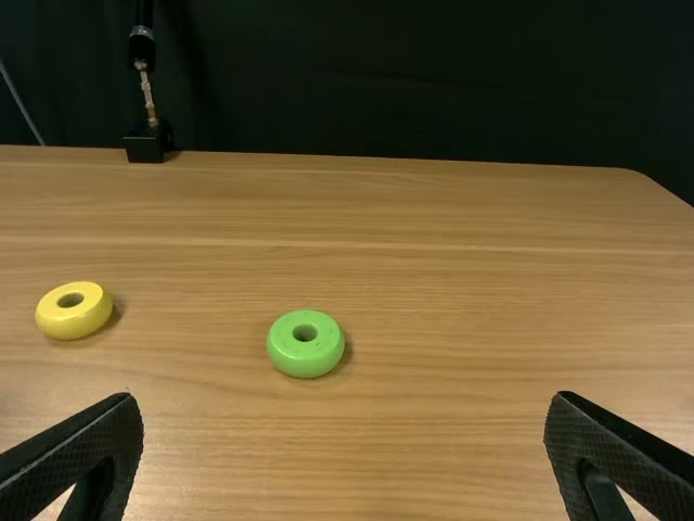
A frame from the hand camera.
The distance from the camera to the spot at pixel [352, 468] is 23 cm.
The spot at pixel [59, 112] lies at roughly 64 cm from the camera.
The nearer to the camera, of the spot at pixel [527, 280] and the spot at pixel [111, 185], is the spot at pixel [527, 280].
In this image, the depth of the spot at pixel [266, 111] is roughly 65 cm.
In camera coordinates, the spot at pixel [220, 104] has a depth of 65 cm.
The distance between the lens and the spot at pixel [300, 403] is 27 cm.
